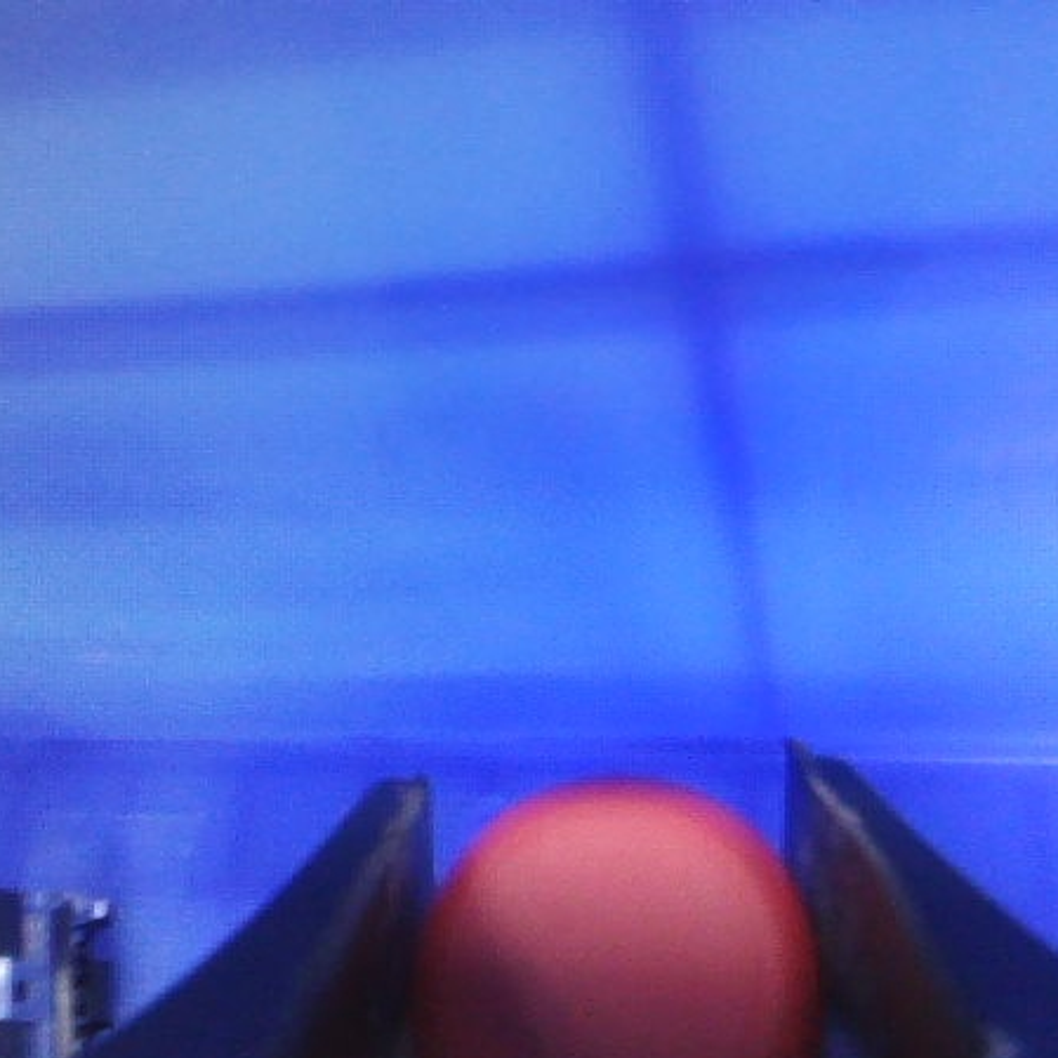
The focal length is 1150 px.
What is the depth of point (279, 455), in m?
0.09
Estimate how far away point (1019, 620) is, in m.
0.11
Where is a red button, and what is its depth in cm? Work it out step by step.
Location: (620, 955)
Edges: (420, 956), (818, 956)
Apparent span = 818 − 420 = 398 px
True span ≈ 3.4 cm
Distance = focal length × true span / apparent span = 1150 × 3.4 / 398 = 9.8 cm
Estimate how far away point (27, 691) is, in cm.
15.3
